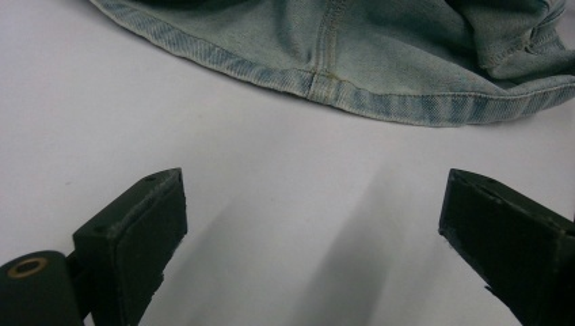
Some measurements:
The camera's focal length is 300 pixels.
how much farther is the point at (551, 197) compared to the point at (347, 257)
32 millimeters
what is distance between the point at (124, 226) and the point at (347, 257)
86 millimeters
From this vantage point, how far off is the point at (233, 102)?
149 millimeters
